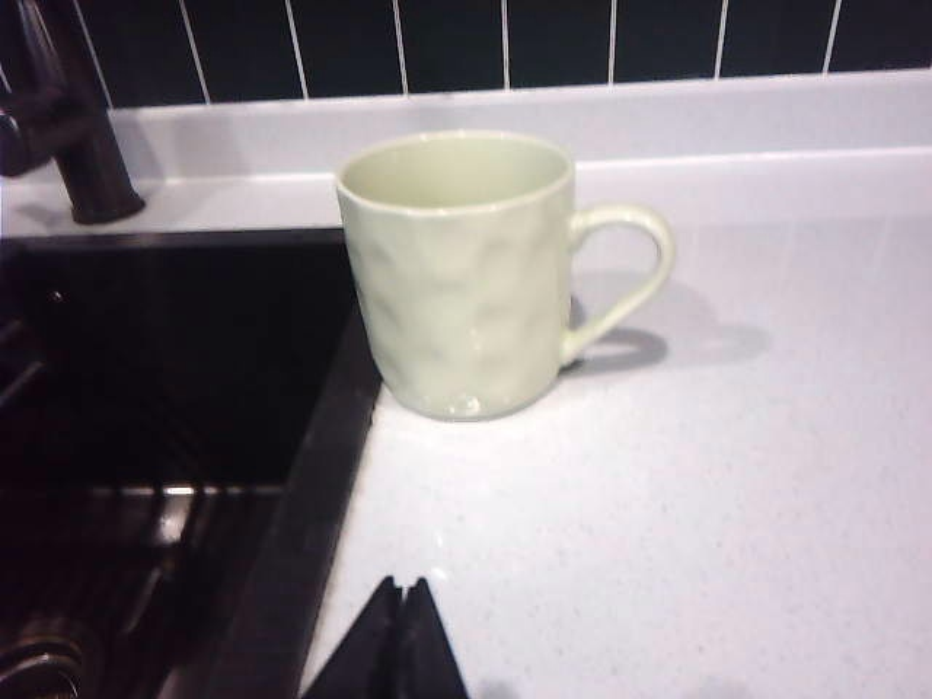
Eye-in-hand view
In the real world, how wide is the cream dimpled mug located at (462, 277)?
Answer:
120 millimetres
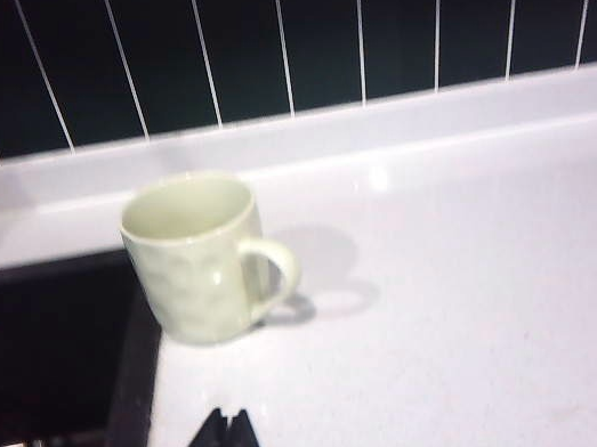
In the real world, how wide is the mug located at (199, 258)?
Answer:
86 millimetres
